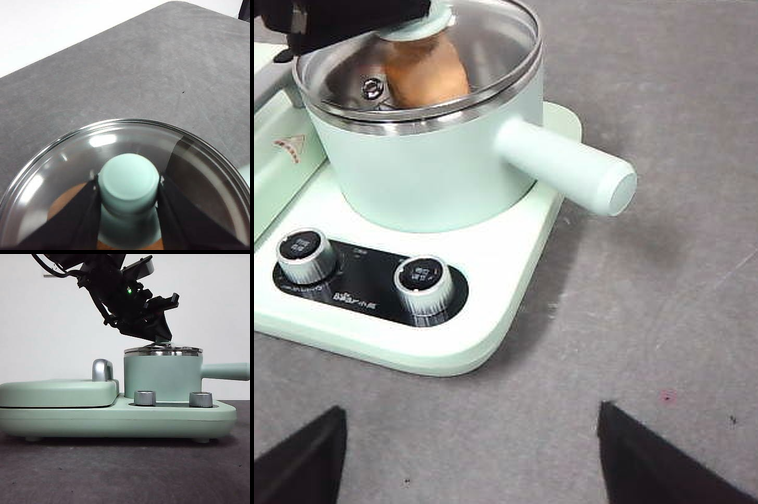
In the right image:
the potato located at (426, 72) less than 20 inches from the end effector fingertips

yes

